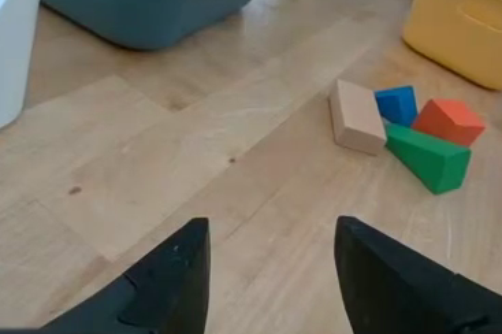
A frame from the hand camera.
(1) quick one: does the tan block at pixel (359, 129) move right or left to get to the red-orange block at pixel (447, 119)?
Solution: Right
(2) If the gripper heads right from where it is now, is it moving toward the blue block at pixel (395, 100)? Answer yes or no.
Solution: Yes
